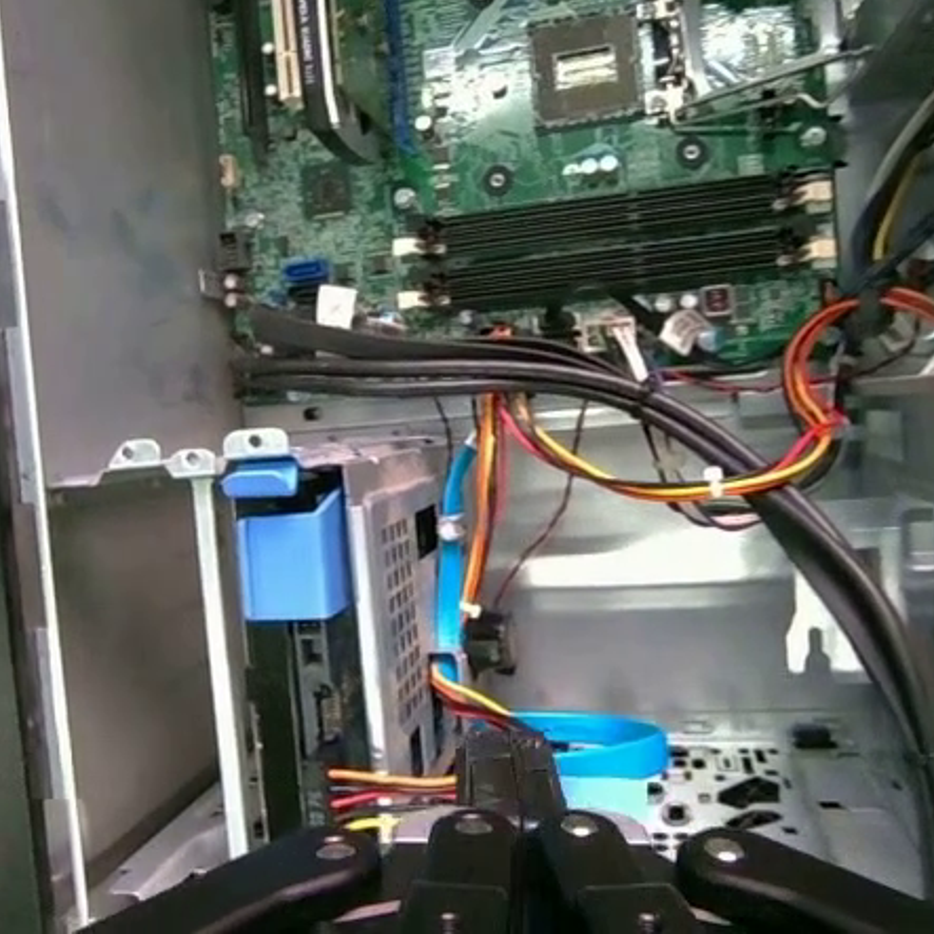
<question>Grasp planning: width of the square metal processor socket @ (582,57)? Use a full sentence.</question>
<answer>Edge to edge, the square metal processor socket @ (582,57) spans 3.9 centimetres.</answer>
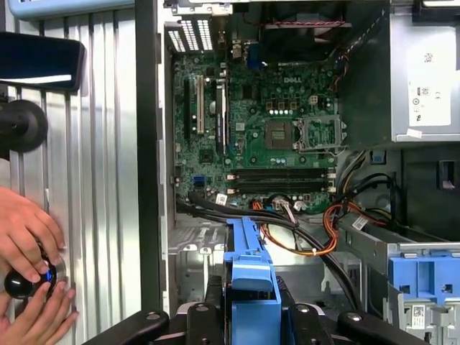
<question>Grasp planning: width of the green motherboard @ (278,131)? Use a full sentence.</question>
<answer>Edge to edge, the green motherboard @ (278,131) spans 24.6 centimetres.</answer>
